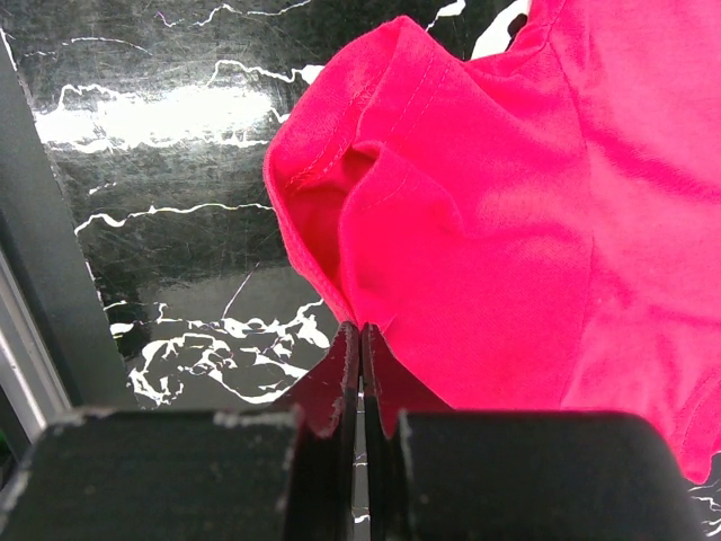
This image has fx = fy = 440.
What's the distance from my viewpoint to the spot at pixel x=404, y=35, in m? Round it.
Approximately 0.15 m.

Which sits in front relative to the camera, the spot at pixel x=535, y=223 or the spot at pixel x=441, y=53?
The spot at pixel x=441, y=53, by the look of it.

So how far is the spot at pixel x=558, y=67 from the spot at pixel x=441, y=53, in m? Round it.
I get 0.05 m.

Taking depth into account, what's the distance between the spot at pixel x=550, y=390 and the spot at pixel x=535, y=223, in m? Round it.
Roughly 0.09 m in a straight line.

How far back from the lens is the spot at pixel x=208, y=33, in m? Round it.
Estimated at 0.16 m.

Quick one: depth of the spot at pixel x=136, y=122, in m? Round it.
Somewhere near 0.16 m.

